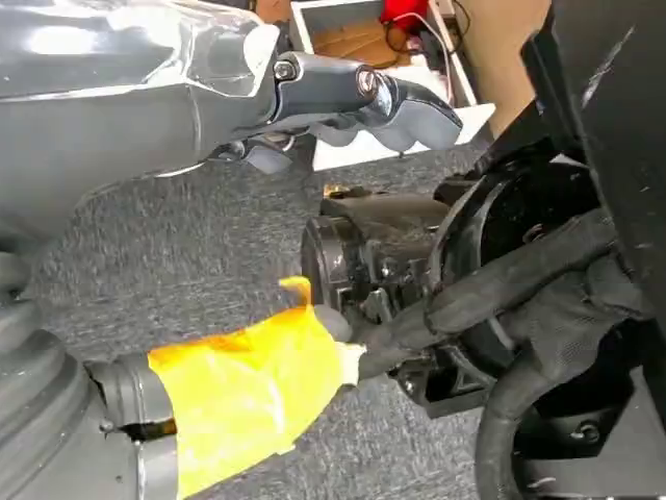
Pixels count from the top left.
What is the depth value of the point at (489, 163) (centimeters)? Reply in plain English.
Looks like 23.8 centimeters.

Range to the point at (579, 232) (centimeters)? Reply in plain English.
Its depth is about 14.5 centimeters.

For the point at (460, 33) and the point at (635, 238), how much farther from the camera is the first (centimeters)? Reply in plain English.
The point at (460, 33) sits 98.9 centimeters further back.

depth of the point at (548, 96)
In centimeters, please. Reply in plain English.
Roughly 17.5 centimeters.

